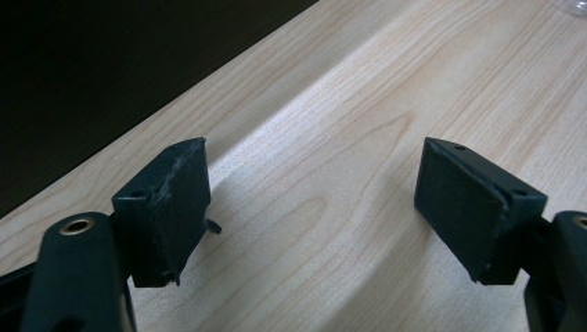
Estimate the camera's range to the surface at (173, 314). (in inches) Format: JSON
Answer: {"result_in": 3.5}
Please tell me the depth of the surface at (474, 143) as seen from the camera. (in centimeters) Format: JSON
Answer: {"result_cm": 11.5}
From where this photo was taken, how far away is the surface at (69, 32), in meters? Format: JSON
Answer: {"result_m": 0.077}
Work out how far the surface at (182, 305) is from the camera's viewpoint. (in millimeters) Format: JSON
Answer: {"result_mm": 90}
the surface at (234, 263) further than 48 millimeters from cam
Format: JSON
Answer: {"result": true}
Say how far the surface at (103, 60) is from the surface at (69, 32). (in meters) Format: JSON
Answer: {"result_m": 0.012}
